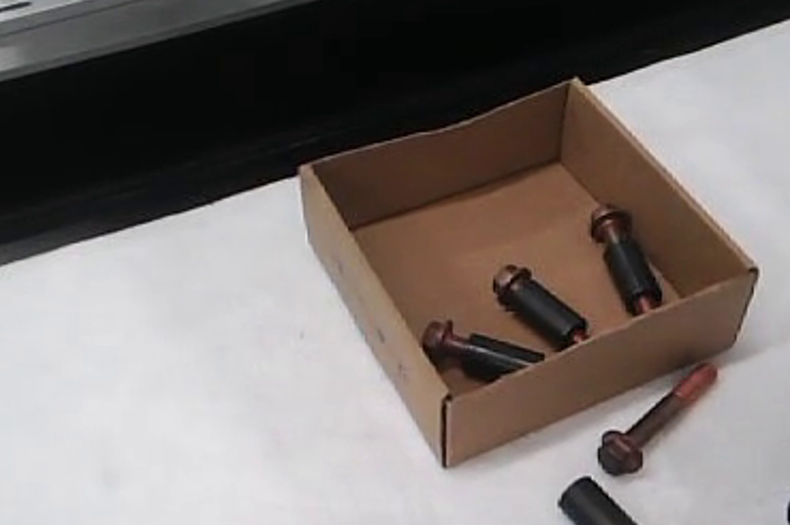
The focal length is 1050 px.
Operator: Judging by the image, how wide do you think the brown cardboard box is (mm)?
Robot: approximately 158 mm
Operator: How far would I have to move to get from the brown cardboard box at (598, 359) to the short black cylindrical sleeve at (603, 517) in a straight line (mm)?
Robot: approximately 66 mm
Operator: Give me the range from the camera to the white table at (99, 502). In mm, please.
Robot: approximately 427 mm
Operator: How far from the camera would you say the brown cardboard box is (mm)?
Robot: approximately 431 mm
